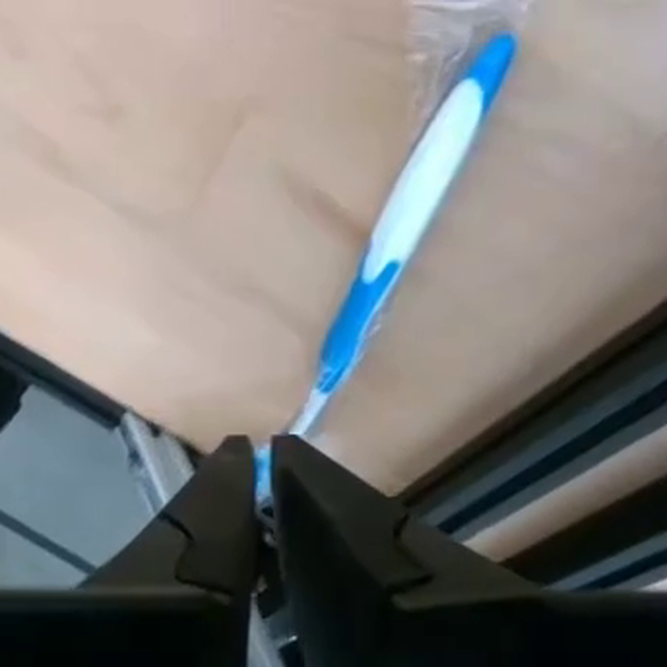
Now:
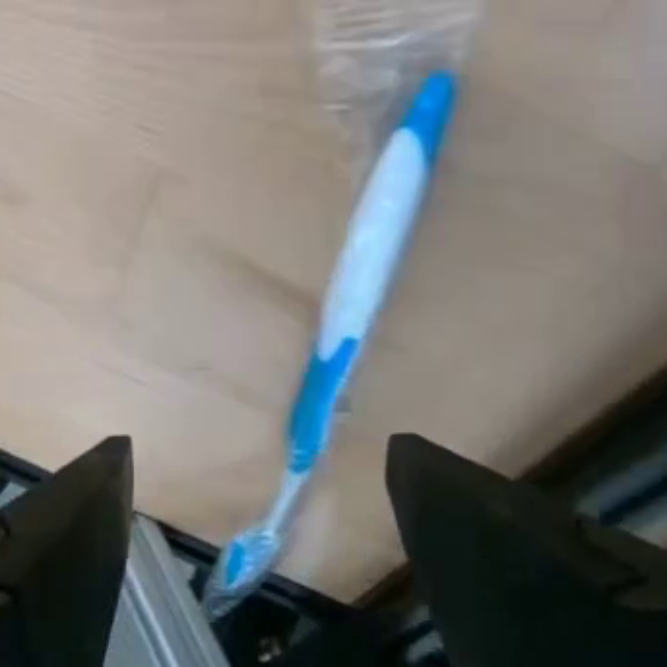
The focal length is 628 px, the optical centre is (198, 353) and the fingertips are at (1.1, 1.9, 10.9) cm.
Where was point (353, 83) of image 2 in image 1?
[433, 36]
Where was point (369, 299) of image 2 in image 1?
[414, 230]
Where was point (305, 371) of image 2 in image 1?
[346, 293]
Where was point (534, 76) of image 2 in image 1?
[582, 45]
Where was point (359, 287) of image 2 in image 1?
[407, 219]
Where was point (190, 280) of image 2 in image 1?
[257, 202]
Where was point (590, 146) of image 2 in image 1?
[619, 110]
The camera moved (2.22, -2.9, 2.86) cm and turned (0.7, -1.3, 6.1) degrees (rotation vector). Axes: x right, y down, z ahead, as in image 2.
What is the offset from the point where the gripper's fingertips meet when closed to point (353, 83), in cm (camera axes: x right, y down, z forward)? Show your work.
Same point in image 1: (433, 36)
Lens distortion: small
With the camera's turn undone = (433, 36) rotated by (-0.7, 1.3, -6.1) degrees = (413, 19)
Parallax in y = 19 - 83 = -64 px
Pixels from centre = 19 - 353 = -334 px
Depth = (focal length * move down - pixels from centre * move ahead) / parallax = (628 * (-2.9) - (-334) * 2.86) / (-64) = (-1821.2 - (-955.24)) / (-64) = -865.96 / (-64) = 13.5 cm
Right of the camera = (x - centre x) * depth / focal length = (353 - 198) * 13.5 / 628 = 3.3 cm
Down from the camera = (y - centre y) * depth / focal length = (83 - 353) * 13.5 / 628 = -5.8 cm
Offset = (right, down, depth) - fingertips = (3.3, -5.8, 13.5) - (1.1, 1.9, 10.9) = (2.2, -7.7, 2.6) cm
Would closing now pinch that exact spot? no
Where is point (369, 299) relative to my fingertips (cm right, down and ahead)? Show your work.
Same point in image 1: (414, 230)
Lens distortion: small
With the camera's turn undone = (414, 230) rotated by (-0.7, 1.3, -6.1) degrees = (415, 214)
Parallax in y = 214 - 299 = -85 px
Pixels from centre = 214 - 353 = -139 px
Depth = (focal length * move down - pixels from centre * move ahead) / parallax = (628 * (-2.9) - (-139) * 2.86) / (-85) = (-1821.2 - (-397.54)) / (-85) = -1423.66 / (-85) = 16.7 cm
Right of the camera = (x - centre x) * depth / focal length = (369 - 198) * 16.7 / 628 = 4.5 cm
Down from the camera = (y - centre y) * depth / focal length = (299 - 353) * 16.7 / 628 = -1.4 cm
Offset = (right, down, depth) - fingertips = (4.5, -1.4, 16.7) - (1.1, 1.9, 10.9) = (3.4, -3.3, 5.8) cm
Would closing now pinch that exact spot? no
